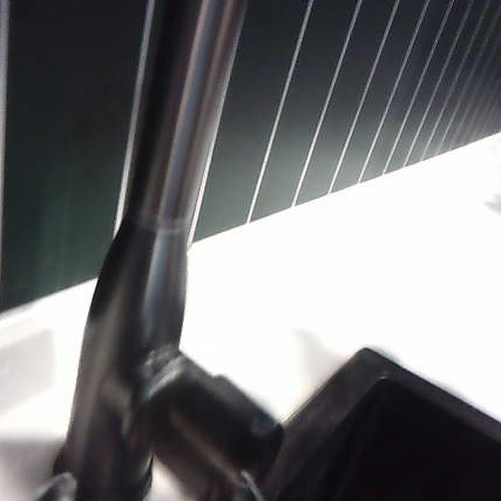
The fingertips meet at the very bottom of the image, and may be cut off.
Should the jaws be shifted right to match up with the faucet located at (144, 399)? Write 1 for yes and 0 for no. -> 0
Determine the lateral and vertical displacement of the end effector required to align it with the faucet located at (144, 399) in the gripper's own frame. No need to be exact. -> 2 cm to the left, 6 cm down
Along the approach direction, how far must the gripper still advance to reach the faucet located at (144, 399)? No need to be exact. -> 9 cm
